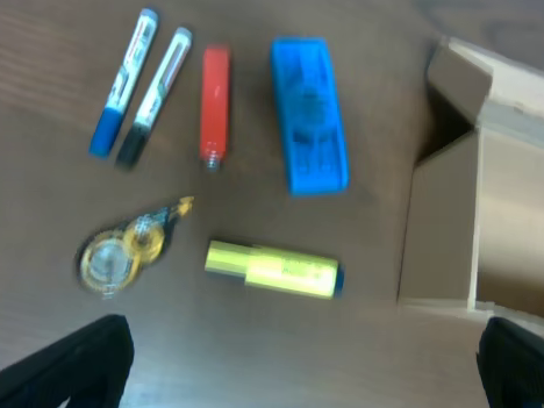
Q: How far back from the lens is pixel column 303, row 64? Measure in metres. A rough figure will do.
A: 0.35 m
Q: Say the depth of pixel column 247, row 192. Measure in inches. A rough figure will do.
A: 13 in
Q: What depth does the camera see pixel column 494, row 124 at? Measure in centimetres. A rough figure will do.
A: 29 cm
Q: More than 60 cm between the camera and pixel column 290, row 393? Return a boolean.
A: false
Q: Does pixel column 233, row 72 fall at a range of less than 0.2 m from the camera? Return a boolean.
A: false
